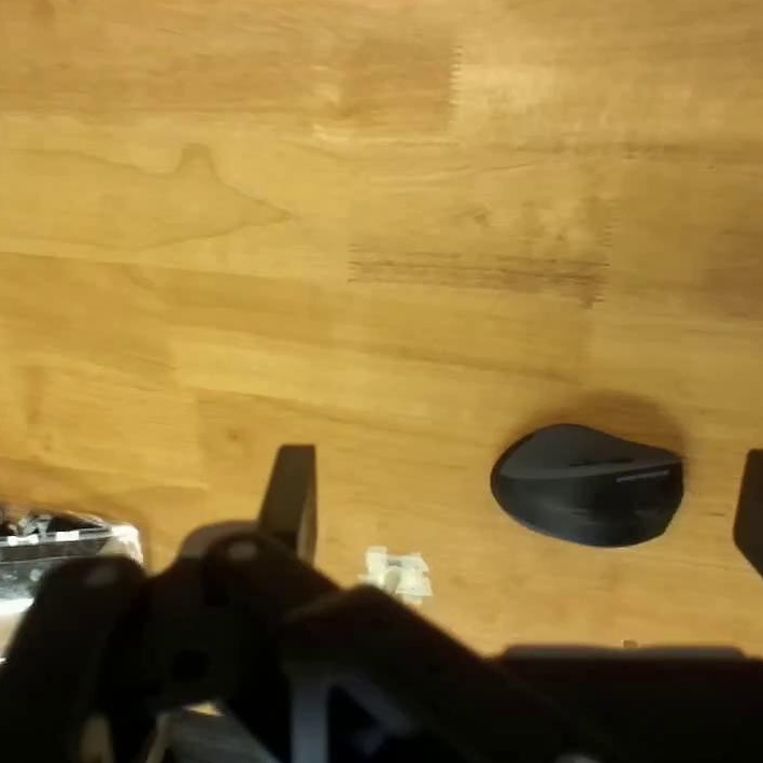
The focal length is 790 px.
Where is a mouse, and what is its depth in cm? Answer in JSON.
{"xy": [589, 486], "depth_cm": 42.1}
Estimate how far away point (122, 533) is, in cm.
56.6
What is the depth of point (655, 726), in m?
0.084
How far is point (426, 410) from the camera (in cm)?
46.8
